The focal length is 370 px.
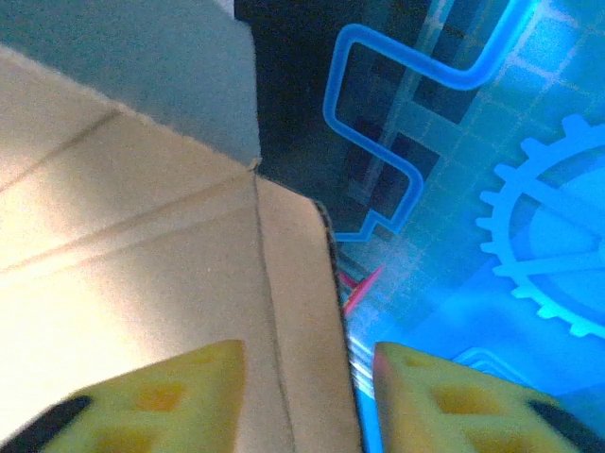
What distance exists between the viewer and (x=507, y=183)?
360 millimetres

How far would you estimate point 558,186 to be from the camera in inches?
13.04

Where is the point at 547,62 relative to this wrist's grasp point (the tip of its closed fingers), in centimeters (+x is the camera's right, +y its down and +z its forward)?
(18.6, -15.9, 18.5)

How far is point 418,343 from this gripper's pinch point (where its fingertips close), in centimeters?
61.1

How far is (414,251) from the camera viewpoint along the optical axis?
50.5 centimetres

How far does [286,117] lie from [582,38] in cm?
32.2

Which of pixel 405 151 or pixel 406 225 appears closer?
pixel 405 151

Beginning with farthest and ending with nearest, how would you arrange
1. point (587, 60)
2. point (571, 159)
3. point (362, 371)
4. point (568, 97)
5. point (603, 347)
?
point (362, 371) > point (603, 347) > point (571, 159) > point (568, 97) > point (587, 60)

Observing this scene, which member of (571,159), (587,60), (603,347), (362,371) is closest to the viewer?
(587,60)

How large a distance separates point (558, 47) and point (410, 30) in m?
0.116

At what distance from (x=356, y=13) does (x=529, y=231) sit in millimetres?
278

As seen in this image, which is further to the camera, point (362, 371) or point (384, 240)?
point (362, 371)

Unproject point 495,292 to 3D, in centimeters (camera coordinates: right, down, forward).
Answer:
(24.2, 8.3, 45.8)

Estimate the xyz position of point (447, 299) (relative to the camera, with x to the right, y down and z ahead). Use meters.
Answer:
(0.207, 0.105, 0.522)

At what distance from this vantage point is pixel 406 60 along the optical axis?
345 mm

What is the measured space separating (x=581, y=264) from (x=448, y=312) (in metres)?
0.208

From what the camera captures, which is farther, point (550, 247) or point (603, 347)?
point (603, 347)

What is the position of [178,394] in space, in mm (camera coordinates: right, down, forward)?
(-24, 33, 71)

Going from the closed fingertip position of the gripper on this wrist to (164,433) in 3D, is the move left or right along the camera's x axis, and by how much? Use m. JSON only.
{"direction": "left", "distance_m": 0.022}

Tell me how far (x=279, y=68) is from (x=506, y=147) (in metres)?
0.270

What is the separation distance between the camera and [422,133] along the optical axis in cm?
38.4

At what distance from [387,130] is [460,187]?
101mm

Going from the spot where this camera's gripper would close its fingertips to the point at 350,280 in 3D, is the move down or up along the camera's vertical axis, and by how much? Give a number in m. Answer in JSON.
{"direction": "down", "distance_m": 0.061}

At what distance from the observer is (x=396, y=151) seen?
1.372ft

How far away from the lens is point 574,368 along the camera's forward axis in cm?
45.6

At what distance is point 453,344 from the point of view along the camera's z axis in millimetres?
581

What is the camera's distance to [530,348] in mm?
480
